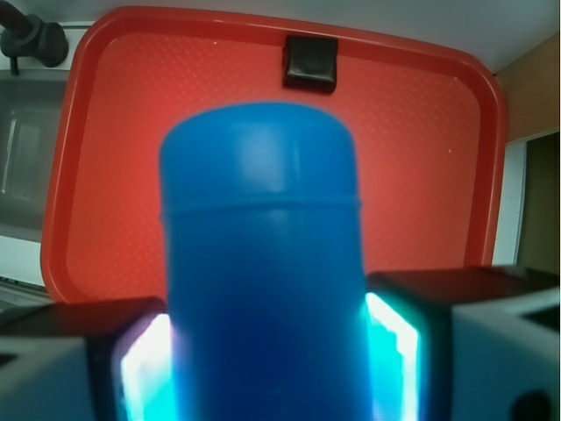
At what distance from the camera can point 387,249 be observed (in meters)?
0.270

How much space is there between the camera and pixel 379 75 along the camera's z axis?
271mm

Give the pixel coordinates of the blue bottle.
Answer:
(262,264)

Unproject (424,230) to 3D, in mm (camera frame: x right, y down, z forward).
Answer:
(150, 15, 270)

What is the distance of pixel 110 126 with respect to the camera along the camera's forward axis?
0.911 feet

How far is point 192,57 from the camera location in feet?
0.905

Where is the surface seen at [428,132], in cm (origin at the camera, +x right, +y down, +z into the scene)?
(15.5, -7.9, 27.1)

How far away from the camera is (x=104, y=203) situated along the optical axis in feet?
0.907

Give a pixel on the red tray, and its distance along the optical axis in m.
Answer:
(420,175), 0.271 m

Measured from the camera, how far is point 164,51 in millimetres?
277

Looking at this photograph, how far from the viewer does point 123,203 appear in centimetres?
27.6

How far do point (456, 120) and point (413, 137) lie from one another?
0.157 ft

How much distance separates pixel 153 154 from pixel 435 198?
0.897 ft

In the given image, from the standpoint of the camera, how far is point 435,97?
0.271 meters

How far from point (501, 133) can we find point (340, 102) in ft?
0.518

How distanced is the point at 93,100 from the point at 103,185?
8.7 cm
